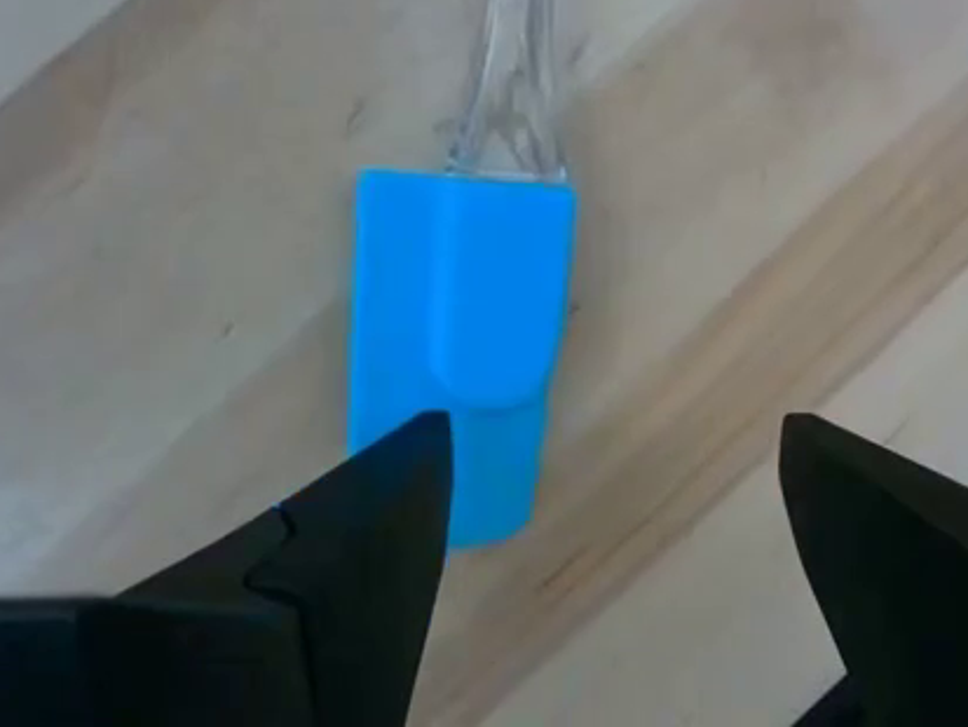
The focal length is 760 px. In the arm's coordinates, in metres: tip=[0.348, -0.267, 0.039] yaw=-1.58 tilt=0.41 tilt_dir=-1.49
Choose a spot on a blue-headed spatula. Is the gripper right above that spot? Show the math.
Blue-headed spatula: pixel (460, 341)
Going straight down, the gripper lands at: (564, 394)
Error right in the picture ~ -0.020 m
Error up in the picture ~ 0.015 m
Picture right, in the arm's axes = (cos(yaw), sin(yaw)) = (cos(-1.58), sin(-1.58)) = (-0.009, -1.000)
Picture up, in the arm's axes = (-sin(yaw), cos(yaw)) = (1.000, -0.009)
Move = error right * picture right + error up * picture up = -0.020 * (-0.009, -1.000) + 0.015 * (1.000, -0.009) = (0.015, 0.020) m
Target = tip + move = (0.348, -0.267) + (0.015, 0.020) = (0.363, -0.247) m
Length of the move = sqrt(0.015**2 + 0.020**2) = 0.025 m
Lined up (within 0.02 m)? 0.025 >= 0.02, so no
